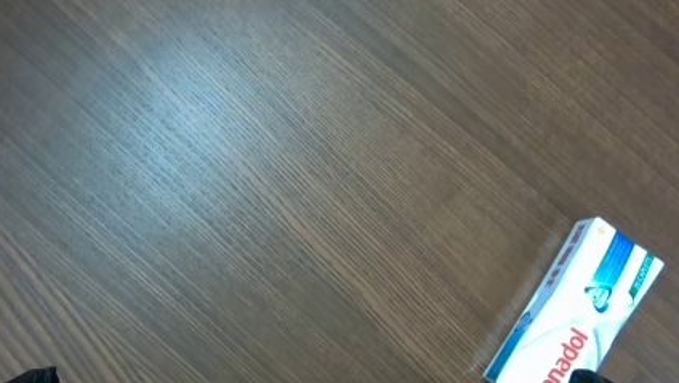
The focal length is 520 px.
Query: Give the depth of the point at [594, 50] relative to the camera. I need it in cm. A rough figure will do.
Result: Estimated at 38 cm.
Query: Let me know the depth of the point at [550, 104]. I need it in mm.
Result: The point at [550, 104] sits about 363 mm away.
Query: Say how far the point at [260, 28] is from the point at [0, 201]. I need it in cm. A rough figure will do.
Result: I'd say 20 cm.
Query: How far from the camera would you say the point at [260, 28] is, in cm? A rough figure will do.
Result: Around 35 cm.
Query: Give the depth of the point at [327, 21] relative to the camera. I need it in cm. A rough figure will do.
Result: Looks like 35 cm.
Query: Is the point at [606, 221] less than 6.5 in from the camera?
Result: no
